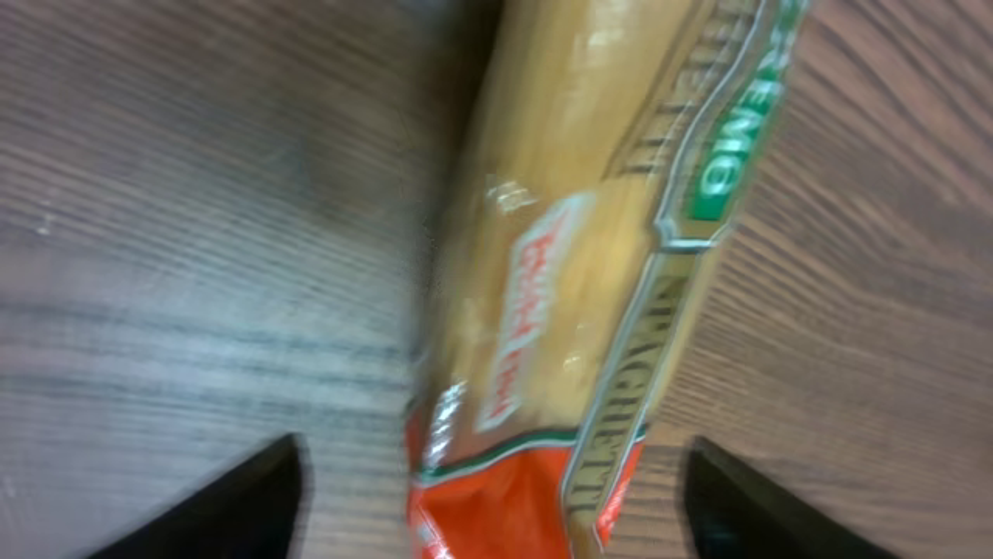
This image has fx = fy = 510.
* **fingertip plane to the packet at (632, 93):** 1.5 centimetres
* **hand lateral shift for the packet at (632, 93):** right: 2.3 centimetres
